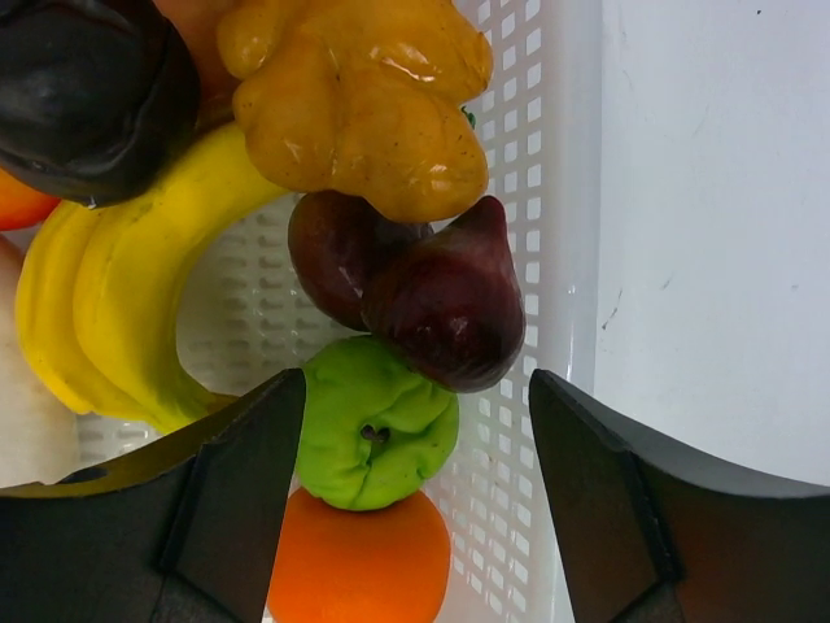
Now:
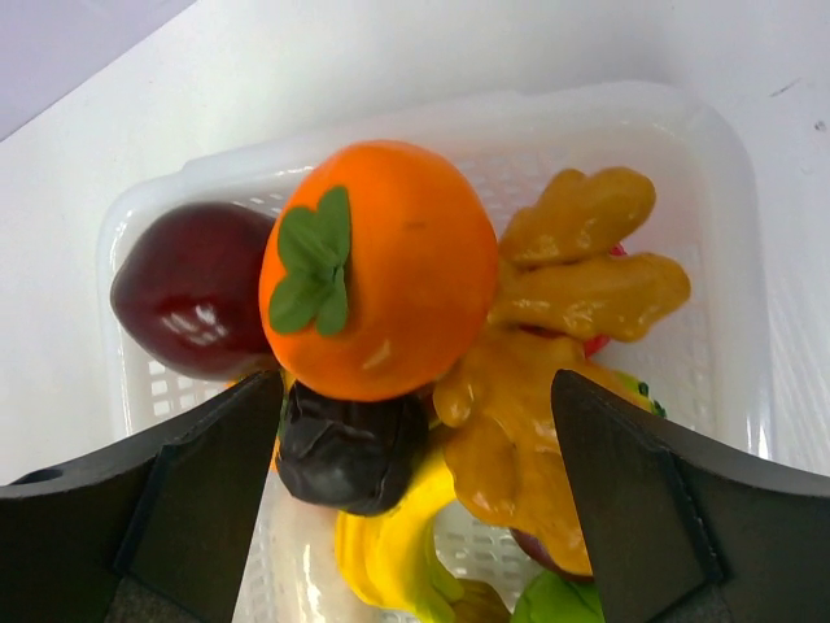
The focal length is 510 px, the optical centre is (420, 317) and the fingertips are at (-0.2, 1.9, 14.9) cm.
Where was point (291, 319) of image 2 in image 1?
out of view
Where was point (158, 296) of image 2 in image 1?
out of view
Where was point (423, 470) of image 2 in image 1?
[193, 148]
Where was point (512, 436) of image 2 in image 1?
[339, 60]
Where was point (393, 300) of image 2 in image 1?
out of view
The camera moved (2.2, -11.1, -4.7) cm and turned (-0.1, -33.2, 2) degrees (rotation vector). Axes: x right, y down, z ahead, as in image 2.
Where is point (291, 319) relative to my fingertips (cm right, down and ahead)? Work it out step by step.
Same point in image 1: out of view, so can't triangulate
Depth: about 15.0 cm
Right of the camera = (x - centre x) * depth / focal length = (291 - 420) * 15.0 / 510 = -3.8 cm
Down from the camera = (y - centre y) * depth / focal length = (319 - 317) * 15.0 / 510 = 0.1 cm
From the fingertips = (right, down, depth) - fingertips = (-3.8, 0.1, 15.0) - (-0.2, 1.9, 14.9) = (-3.6, -1.8, 0.1) cm
Is that point where the fingertips would close? maybe
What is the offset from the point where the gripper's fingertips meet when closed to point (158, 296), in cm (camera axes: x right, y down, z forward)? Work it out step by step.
Same point in image 1: out of view, so can't triangulate
Depth: about 19.0 cm
Right of the camera = (x - centre x) * depth / focal length = (158 - 420) * 19.0 / 510 = -9.8 cm
Down from the camera = (y - centre y) * depth / focal length = (296 - 317) * 19.0 / 510 = -0.8 cm
From the fingertips = (right, down, depth) - fingertips = (-9.8, -0.8, 19.0) - (-0.2, 1.9, 14.9) = (-9.6, -2.7, 4.1) cm
Is that point where the fingertips would close? no
